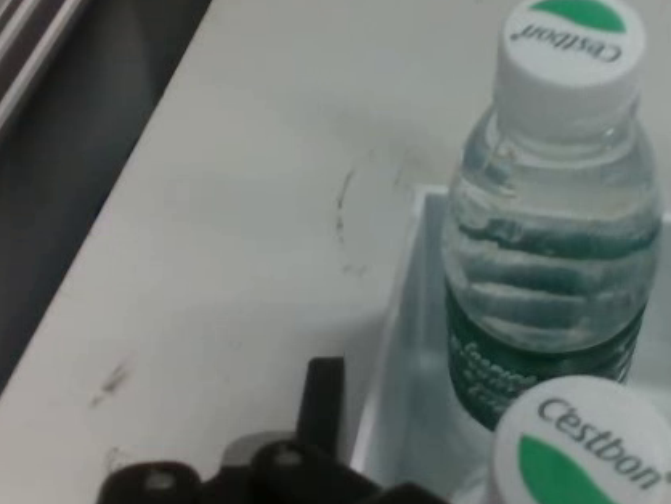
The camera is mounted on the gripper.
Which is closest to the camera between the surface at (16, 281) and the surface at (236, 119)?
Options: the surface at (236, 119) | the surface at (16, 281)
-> the surface at (236, 119)
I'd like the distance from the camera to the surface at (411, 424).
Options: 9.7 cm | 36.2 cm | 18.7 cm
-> 36.2 cm
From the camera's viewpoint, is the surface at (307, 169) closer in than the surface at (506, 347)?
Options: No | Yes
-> No
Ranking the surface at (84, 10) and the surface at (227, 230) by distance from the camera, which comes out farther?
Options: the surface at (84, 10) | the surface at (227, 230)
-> the surface at (84, 10)
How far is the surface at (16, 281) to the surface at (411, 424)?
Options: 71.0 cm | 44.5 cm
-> 44.5 cm
